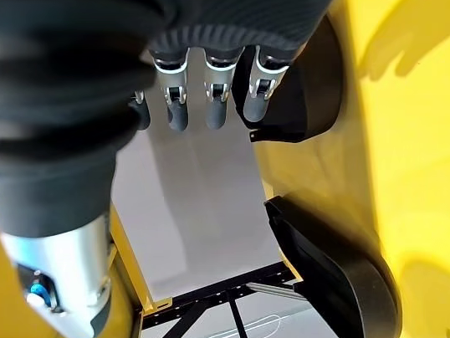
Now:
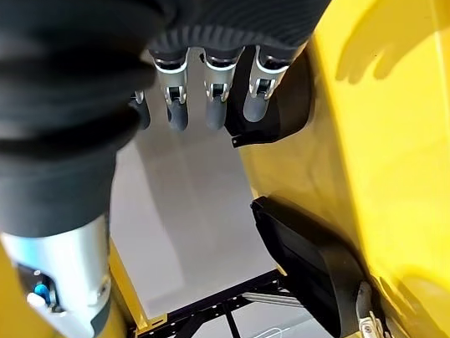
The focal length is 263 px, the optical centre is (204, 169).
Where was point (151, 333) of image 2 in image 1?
[156, 315]
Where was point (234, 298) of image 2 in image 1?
[238, 287]
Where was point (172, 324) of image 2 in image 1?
[177, 308]
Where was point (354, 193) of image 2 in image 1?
[379, 198]
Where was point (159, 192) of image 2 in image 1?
[168, 178]
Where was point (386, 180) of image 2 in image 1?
[419, 189]
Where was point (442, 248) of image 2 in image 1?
out of view
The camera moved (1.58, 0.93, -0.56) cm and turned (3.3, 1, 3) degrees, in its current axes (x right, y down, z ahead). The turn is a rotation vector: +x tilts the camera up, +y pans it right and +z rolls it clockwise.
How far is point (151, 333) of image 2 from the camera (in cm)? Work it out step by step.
In image 1: (156, 315)
Lens distortion: small
With the camera's turn undone = (156, 315) rotated by (-3.3, -1, -3) degrees = (158, 339)
Disparity in x = 158 - 151 = 7 px, too small to triangulate
Depth by eye: about 57.1 cm
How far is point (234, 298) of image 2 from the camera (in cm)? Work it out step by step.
In image 1: (238, 287)
Lens distortion: small
With the camera's turn undone = (238, 287) rotated by (-3.3, -1, -3) degrees = (241, 303)
Disparity in x = 241 - 234 = 7 px, too small to triangulate
Depth by eye: about 59.9 cm
